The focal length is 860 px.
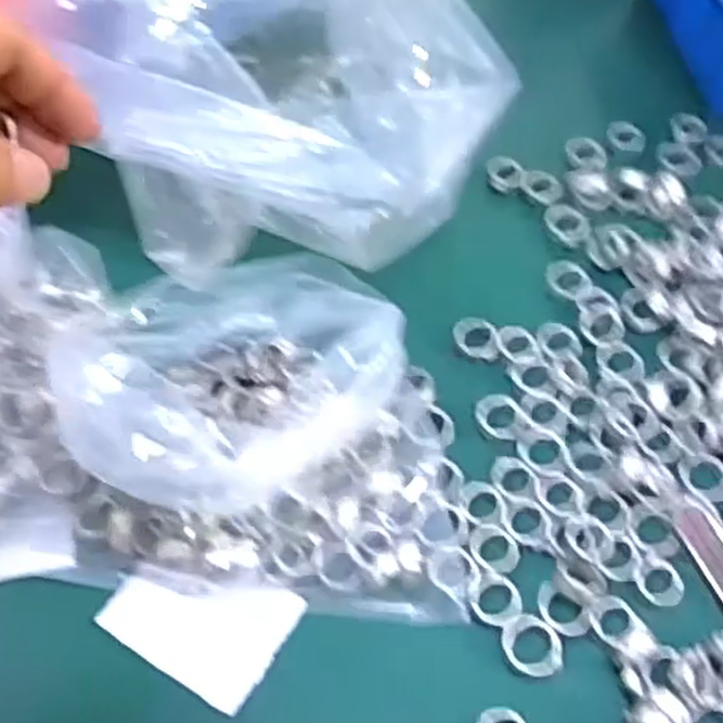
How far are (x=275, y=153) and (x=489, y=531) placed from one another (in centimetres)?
21.9

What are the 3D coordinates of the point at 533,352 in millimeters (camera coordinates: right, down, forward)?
(90, -4, 445)

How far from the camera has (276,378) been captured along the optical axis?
1.298 ft

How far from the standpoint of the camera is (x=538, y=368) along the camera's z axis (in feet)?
1.444

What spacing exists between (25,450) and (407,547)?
175mm

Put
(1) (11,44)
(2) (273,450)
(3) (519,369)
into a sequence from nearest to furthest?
(1) (11,44)
(2) (273,450)
(3) (519,369)

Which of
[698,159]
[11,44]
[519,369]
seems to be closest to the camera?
[11,44]

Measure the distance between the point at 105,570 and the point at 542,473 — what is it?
20.4 centimetres

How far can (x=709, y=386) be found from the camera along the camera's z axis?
0.422m

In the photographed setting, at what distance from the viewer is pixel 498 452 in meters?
0.415

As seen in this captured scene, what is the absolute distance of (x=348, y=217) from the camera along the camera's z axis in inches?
17.99

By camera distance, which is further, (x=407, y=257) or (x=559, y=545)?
(x=407, y=257)

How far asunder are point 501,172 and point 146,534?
293 millimetres

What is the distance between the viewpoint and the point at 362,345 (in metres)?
0.370

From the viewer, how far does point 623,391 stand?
0.430 m

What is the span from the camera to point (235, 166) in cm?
44.9

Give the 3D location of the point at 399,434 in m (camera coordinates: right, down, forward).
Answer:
(0.019, 0.035, 0.410)

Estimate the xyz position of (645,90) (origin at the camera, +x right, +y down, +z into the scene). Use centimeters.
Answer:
(19.8, -18.7, 60.0)

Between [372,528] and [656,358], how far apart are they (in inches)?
7.10

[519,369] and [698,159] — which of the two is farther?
[698,159]

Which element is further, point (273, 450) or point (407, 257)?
point (407, 257)

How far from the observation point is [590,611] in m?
0.362

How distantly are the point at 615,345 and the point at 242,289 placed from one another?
0.640ft
